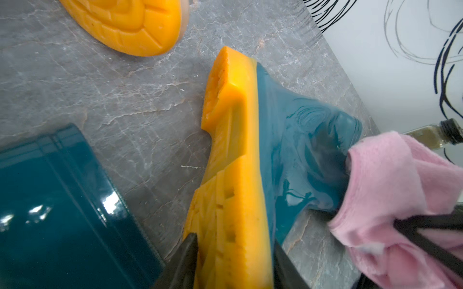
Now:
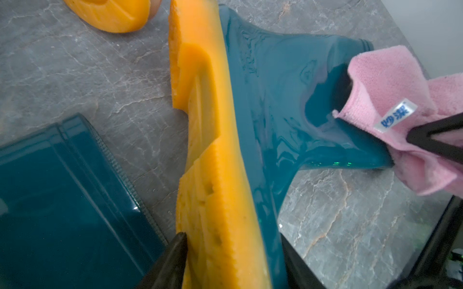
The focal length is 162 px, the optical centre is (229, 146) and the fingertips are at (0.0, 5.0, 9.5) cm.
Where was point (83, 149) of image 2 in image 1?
[79, 159]
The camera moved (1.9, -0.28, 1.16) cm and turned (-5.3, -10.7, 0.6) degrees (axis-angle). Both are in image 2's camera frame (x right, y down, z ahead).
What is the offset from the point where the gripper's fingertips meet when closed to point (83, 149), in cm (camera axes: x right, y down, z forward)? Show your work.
Match in image 1: (79, 159)
Lens distortion: small
Without the rotation = (79, 159) rotated by (5.3, 10.7, -0.6) degrees = (128, 144)
Parallax in x = 128 - 83 = 45 px
Pixels from centre = 128 - 229 = -101 px
Depth = (focal length × move right - pixels from centre × move ahead) / parallax = (162 × 1.9 - (-101) × 1.16) / 45 = (307.8 - (-117.16)) / 45 = 424.96 / 45 = 9.4 cm
Right of the camera = (x - centre x) × depth / focal length = (83 - 229) × 9.4 / 162 = -8.5 cm
Down from the camera = (y - centre y) × depth / focal length = (149 - 146) × 9.4 / 162 = 0.2 cm
Offset = (right, down, depth) - fingertips = (-8.5, 0.2, 9.4) - (0.0, 5.0, 9.5) = (-8.5, -4.8, -0.1) cm
Between the fingers? no
